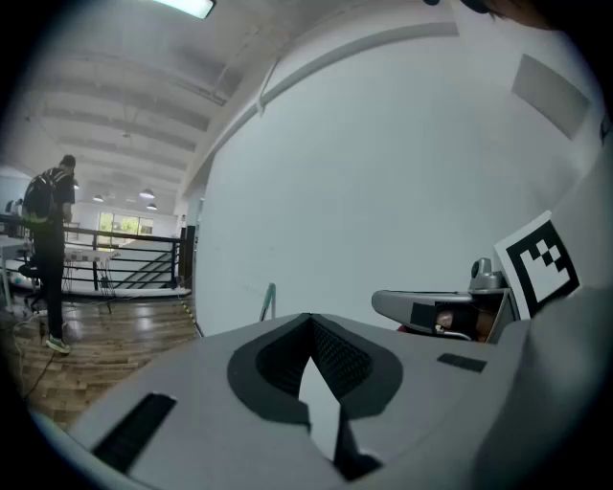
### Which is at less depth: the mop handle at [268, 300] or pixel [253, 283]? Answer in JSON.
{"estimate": "mop handle at [268, 300]"}

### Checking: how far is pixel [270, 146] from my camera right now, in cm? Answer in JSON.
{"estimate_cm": 64.4}

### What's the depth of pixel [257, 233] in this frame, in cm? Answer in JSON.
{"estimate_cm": 62.2}

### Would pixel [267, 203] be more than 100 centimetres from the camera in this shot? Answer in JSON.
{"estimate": false}

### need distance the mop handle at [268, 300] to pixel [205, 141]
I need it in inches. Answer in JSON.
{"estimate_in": 165.1}

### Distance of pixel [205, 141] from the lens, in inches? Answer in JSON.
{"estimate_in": 104.3}

